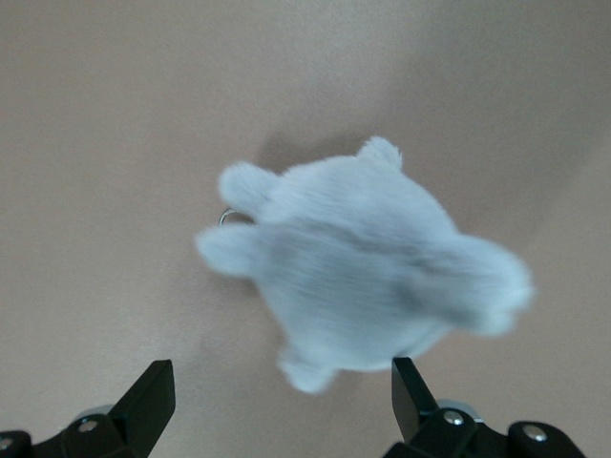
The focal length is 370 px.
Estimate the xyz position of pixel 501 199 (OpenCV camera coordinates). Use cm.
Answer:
(10.2, -1.6, 19.3)

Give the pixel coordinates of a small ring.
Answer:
(230, 216)

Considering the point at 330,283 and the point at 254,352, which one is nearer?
the point at 330,283

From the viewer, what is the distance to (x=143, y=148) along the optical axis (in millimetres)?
192

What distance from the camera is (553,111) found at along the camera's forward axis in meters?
0.185

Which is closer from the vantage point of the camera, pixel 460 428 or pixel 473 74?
pixel 460 428

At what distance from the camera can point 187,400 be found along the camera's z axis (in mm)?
216

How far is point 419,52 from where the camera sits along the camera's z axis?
181 mm

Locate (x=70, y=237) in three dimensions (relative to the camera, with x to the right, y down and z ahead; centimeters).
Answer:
(-13.0, 0.4, 20.1)

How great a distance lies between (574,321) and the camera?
204 millimetres

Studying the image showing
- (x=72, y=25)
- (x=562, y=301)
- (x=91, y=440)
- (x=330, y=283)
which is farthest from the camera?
(x=562, y=301)

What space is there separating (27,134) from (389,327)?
0.679 ft

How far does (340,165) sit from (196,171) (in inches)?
3.01

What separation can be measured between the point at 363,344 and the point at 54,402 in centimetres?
18.9

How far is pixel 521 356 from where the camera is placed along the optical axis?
20.9 centimetres

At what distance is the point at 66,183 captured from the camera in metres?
0.196

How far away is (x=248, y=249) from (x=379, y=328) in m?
0.068

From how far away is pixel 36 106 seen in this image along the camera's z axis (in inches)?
7.43
